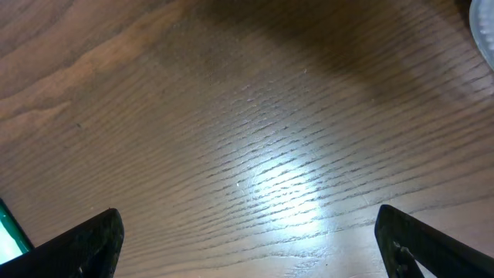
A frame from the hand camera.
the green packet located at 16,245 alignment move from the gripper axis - left: 0.219m / down: 0.122m
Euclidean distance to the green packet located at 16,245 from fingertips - 0.270m
